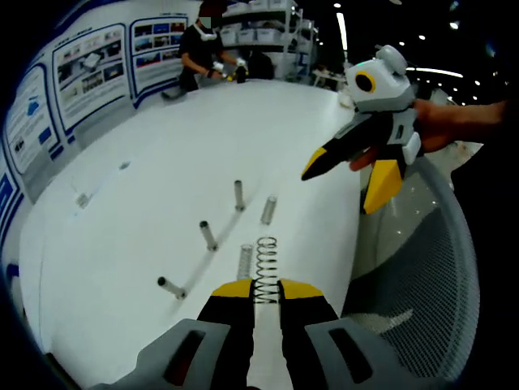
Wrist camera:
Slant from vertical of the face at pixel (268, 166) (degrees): 90
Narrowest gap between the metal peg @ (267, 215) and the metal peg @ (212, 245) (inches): 3
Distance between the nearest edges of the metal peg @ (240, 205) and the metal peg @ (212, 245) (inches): 3
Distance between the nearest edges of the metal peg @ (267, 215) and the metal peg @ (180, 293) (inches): 6
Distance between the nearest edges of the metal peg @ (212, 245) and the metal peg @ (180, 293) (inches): 3
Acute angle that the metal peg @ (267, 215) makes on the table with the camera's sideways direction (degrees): 72
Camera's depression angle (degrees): 45
